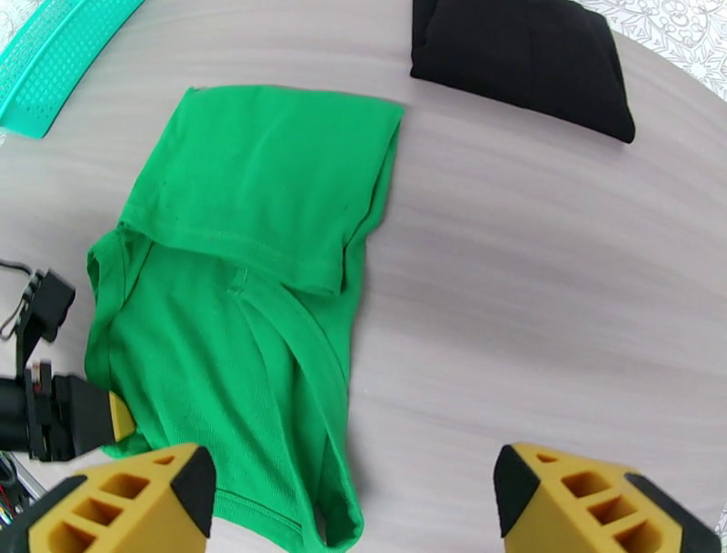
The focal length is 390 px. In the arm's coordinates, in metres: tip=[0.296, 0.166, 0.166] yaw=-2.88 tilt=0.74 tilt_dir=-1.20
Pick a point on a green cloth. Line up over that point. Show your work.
Green cloth: at (225, 275)
Spot straight below the gripper: (387, 416)
Error right in the image: about -0.114 m
Error up in the image: about 0.098 m
Image right, in the arm's axes = (cos(yaw), sin(yaw)) = (cos(-2.88), sin(-2.88)) = (-0.966, -0.259)
Image up, in the arm's axes = (-sin(yaw), cos(yaw)) = (0.259, -0.966)
Move = error right * image right + error up * image up = -0.114 * (-0.966, -0.259) + 0.098 * (0.259, -0.966) = (0.136, -0.065) m
New position = tip + move = (0.296, 0.166) + (0.136, -0.065) = (0.432, 0.101) m
Length of the move = sqrt(0.136^2 + (-0.065)^2) = 0.151 m
Lined up before moving (within 0.02 m)? 0.151 >= 0.02, so no
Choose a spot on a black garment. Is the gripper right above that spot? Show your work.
Black garment: at (543, 56)
Spot straight below the gripper: (387, 416)
Error right in the image: about 0.151 m
Error up in the image: about 0.276 m
Image right, in the arm's axes = (cos(yaw), sin(yaw)) = (cos(-2.88), sin(-2.88)) = (-0.966, -0.259)
Image up, in the arm's axes = (-sin(yaw), cos(yaw)) = (0.259, -0.966)
Move = error right * image right + error up * image up = 0.151 * (-0.966, -0.259) + 0.276 * (0.259, -0.966) = (-0.074, -0.306) m
New position = tip + move = (0.296, 0.166) + (-0.074, -0.306) = (0.222, -0.140) m
Length of the move = sqrt((-0.074)^2 + (-0.306)^2) = 0.315 m
Lined up (within 0.02 m)? 0.315 >= 0.02, so no
